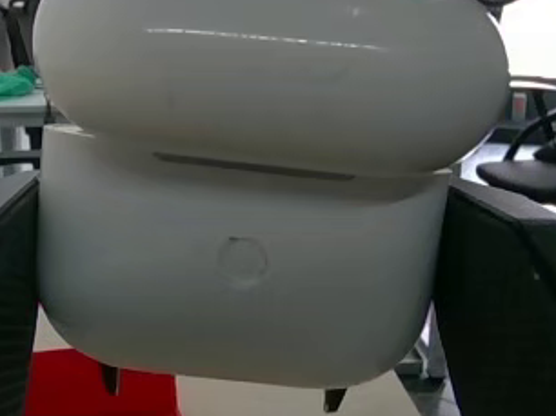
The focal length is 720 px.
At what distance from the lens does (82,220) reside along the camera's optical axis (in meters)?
0.084

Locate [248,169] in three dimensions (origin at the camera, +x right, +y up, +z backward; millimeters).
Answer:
(-4, 4, -83)

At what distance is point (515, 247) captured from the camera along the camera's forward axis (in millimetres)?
79

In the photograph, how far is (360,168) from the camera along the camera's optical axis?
81 millimetres

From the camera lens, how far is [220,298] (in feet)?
0.274

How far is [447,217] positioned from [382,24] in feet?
0.099

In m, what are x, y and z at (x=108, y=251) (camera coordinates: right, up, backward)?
(-0.020, -0.005, -0.083)

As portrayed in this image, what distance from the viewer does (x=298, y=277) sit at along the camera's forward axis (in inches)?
3.30

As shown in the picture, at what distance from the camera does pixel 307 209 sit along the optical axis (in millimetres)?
83

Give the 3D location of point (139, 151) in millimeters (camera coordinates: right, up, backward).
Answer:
(-16, 7, -82)

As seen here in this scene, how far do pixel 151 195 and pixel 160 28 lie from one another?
0.020 metres

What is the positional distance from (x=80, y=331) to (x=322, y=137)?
0.038m

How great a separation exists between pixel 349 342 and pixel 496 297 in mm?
17

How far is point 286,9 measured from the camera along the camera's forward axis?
75 mm

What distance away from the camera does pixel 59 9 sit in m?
0.076

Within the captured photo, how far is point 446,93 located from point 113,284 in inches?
1.69

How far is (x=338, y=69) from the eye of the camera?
0.245ft
